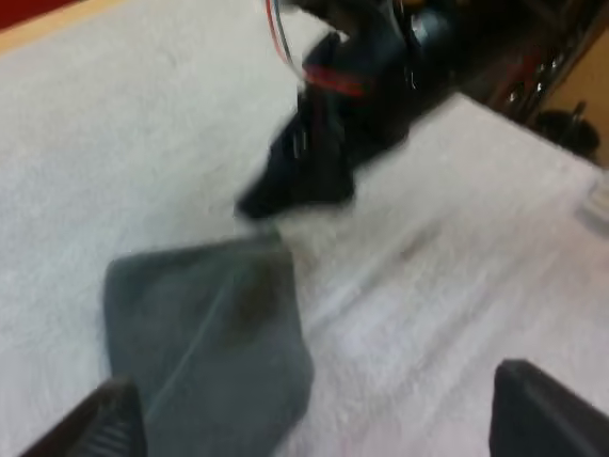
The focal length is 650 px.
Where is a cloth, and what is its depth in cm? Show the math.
Position in the image: (205, 334)
Endpoints: (112, 369), (302, 339)
Size in the image = √((302 - 112)² + (369 - 339)²) = 192 px
True size ≈ 12.8 cm
Distance from the camera = focal length × true size / size in the image = 650 × 12.8 / 192 = 43.3 cm
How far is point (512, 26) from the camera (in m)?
0.288
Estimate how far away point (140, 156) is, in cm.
55.6
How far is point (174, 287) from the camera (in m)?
0.469
